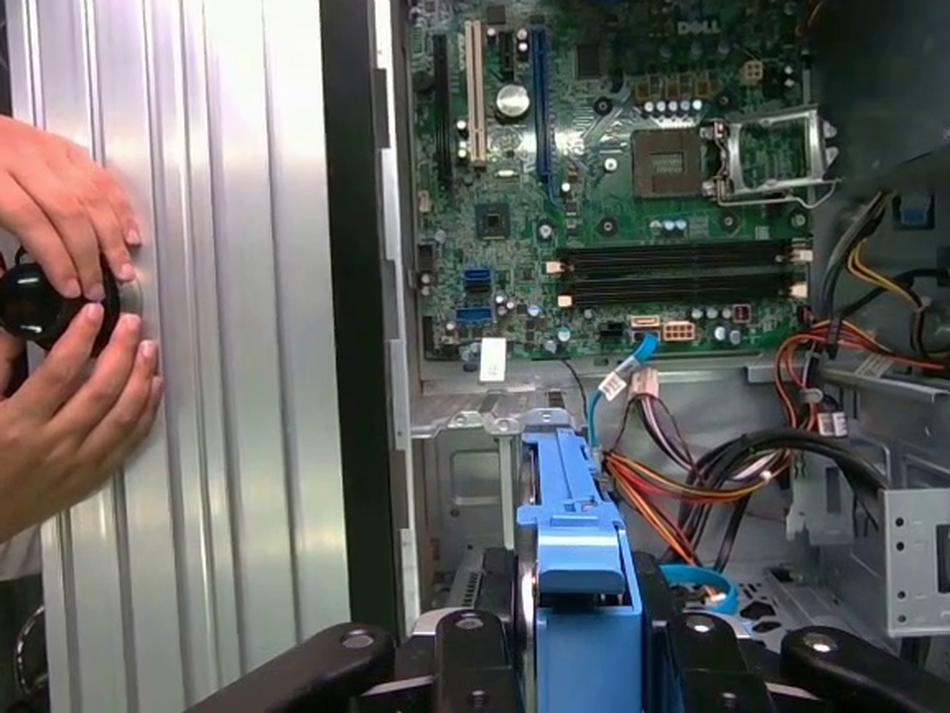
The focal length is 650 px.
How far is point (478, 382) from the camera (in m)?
0.415
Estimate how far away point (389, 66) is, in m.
0.258
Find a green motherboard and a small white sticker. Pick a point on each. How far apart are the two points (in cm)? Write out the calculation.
Green motherboard: pixel (577, 236), depth ≈ 40.6 cm
Small white sticker: pixel (491, 346), depth ≈ 35.3 cm
Gap in the image plane ≈ 8.4 cm
Depth gap = 40.6 - 35.3 = 5.3 cm
Distance = √(gap in the image plane² + depth gap²) = √(8.4² + 5.3²) = 9.9 cm
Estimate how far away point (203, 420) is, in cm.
43.5
